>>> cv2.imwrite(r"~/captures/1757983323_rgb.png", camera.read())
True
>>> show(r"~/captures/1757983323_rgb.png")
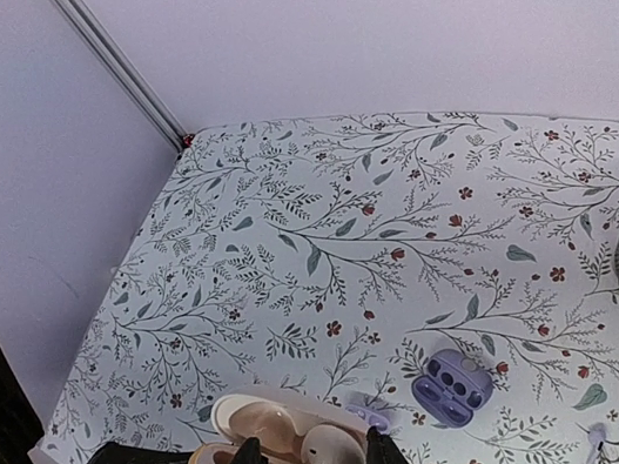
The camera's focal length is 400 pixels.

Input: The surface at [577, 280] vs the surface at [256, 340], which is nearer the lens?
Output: the surface at [577, 280]
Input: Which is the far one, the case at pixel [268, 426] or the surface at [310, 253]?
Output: the surface at [310, 253]
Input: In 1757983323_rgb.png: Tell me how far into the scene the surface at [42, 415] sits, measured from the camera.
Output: 524 mm
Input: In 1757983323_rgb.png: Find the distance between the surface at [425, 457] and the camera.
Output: 298 mm
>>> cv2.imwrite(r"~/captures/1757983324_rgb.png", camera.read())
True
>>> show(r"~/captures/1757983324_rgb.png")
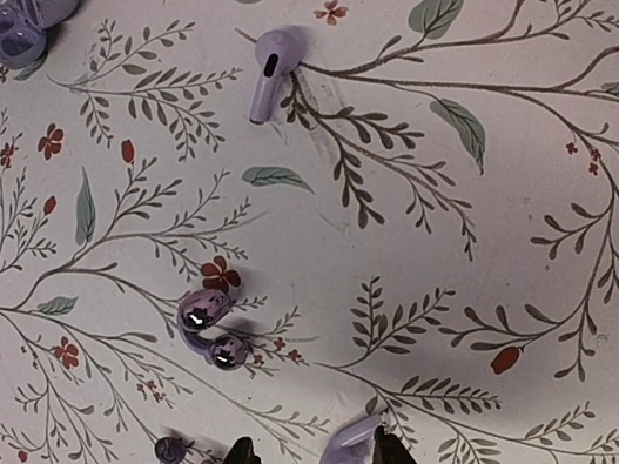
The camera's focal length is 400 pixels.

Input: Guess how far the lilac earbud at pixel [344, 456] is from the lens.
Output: 123 mm
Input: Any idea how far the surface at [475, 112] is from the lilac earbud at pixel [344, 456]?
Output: 124 mm
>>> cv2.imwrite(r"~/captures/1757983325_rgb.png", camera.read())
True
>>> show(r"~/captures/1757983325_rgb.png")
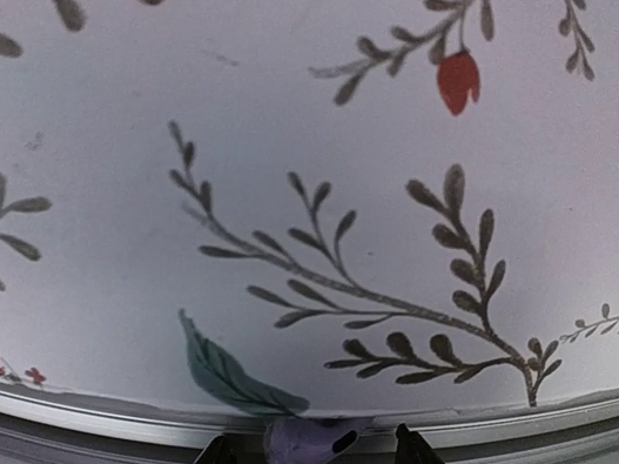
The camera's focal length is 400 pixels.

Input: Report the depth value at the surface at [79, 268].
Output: 52 mm
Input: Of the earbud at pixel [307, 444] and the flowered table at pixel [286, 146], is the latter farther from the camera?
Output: no
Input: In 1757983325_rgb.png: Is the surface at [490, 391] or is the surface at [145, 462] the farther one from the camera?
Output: the surface at [145, 462]
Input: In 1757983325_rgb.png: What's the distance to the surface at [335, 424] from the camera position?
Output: 80 mm
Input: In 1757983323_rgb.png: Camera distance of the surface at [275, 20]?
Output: 484 mm
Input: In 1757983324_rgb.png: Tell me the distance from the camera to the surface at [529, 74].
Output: 116 mm
